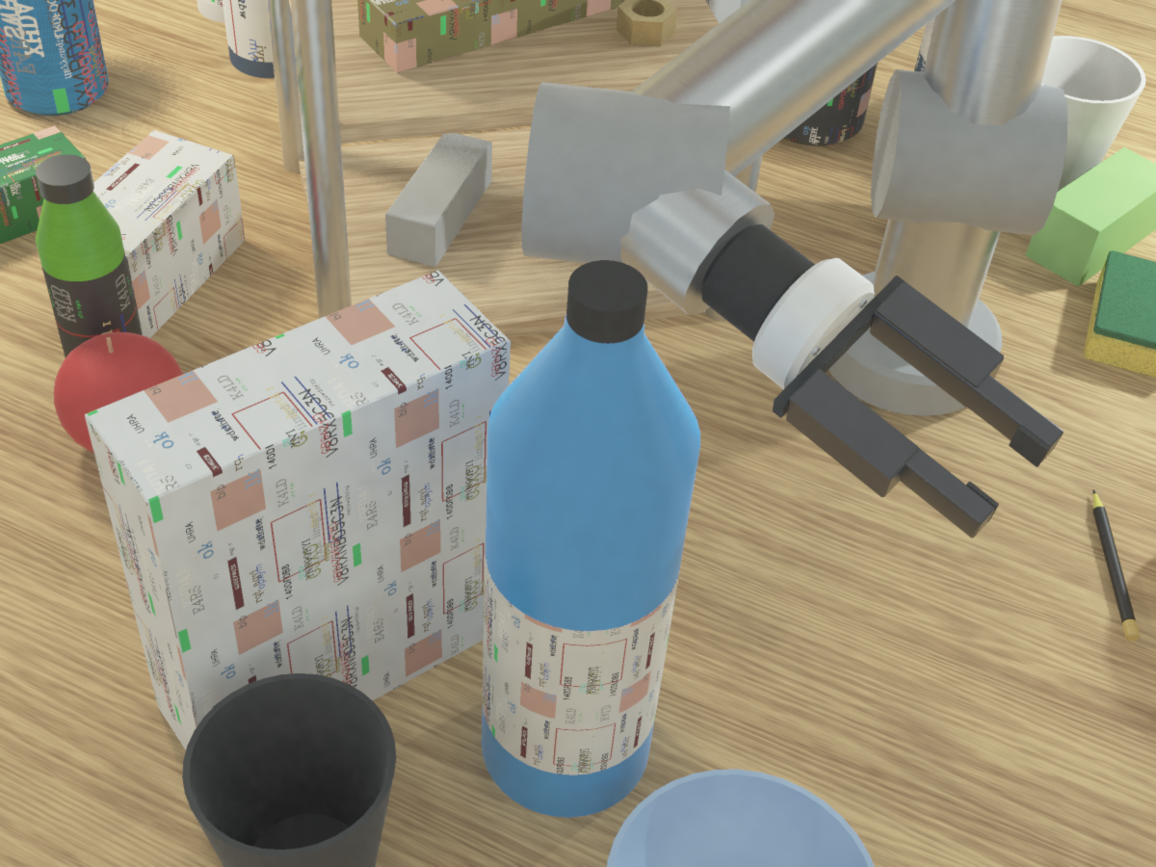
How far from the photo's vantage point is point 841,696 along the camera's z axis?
0.813 metres

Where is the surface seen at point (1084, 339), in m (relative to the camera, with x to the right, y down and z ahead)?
(0.350, -0.065, 1.034)

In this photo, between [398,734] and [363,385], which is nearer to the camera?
[363,385]

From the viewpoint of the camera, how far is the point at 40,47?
3.610ft

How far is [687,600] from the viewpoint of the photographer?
0.854 metres

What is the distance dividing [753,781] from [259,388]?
308mm

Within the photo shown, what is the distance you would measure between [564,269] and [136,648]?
39.6cm

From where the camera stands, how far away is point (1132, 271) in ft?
3.421

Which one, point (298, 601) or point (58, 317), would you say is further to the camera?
point (58, 317)

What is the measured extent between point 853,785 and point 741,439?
0.251m

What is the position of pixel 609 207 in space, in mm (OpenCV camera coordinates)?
(15, -109, 721)

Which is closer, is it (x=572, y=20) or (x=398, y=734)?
(x=398, y=734)

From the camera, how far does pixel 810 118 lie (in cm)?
115.5

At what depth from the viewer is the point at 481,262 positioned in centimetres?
103.5

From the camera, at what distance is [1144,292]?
40.44 inches

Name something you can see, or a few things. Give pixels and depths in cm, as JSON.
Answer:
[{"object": "box", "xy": [310, 501], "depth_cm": 65.9}, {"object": "pen", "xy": [1115, 570], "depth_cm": 87.8}]

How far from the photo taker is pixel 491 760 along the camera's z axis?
0.755 m

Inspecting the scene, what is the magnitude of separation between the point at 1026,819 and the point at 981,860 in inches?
1.46
